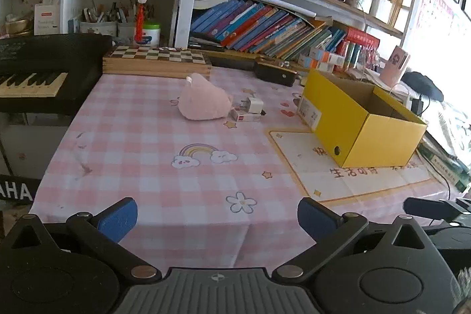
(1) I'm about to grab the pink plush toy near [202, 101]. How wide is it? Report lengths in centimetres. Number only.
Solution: 9.4
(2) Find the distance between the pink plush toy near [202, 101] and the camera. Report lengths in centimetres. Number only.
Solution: 43.9
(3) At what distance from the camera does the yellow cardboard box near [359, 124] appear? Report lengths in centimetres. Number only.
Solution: 37.9
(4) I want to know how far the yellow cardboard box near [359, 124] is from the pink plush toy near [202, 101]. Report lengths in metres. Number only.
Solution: 0.281
